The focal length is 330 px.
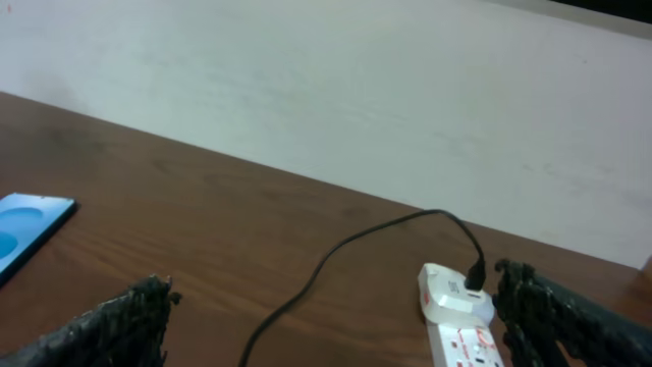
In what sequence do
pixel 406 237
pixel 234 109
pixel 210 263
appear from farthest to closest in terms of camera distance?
pixel 234 109
pixel 406 237
pixel 210 263

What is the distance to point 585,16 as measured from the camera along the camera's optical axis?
47.6cm

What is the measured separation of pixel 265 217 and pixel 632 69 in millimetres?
588

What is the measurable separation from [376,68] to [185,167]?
36.1 centimetres

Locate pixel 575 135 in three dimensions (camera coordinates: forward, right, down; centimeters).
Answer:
(54.0, 41.5, -7.7)

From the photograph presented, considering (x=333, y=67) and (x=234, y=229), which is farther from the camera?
(x=333, y=67)

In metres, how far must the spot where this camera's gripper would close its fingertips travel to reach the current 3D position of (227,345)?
0.239

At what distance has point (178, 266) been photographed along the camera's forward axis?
361 millimetres

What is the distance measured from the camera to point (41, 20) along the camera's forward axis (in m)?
0.604

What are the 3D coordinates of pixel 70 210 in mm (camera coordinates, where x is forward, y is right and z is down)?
(393, -303, 34)

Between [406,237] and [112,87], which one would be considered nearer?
[406,237]

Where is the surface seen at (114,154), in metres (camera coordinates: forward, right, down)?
(0.551, -0.350, -0.046)

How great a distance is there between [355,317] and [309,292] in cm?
5.7

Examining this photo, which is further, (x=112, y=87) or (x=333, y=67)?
(x=112, y=87)

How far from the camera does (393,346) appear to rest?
327 millimetres

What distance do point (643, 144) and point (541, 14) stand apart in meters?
0.271

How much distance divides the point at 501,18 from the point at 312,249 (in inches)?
17.43

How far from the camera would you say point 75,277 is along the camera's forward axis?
0.319 metres

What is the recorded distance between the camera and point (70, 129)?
0.596 m

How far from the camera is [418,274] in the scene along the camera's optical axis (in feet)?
1.430

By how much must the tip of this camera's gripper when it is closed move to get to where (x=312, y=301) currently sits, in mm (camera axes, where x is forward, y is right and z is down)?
(261, -11, 94)

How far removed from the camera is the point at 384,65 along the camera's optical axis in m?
0.547

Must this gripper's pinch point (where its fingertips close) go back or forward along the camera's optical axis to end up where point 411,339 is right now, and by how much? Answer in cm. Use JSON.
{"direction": "forward", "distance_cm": 24.3}

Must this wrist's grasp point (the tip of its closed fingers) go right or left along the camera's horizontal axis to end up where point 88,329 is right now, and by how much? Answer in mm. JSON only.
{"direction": "left", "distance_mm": 48}

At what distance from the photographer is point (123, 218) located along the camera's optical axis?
411 mm

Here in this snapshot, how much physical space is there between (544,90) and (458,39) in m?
0.160

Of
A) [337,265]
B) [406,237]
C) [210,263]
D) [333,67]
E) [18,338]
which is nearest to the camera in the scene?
[18,338]
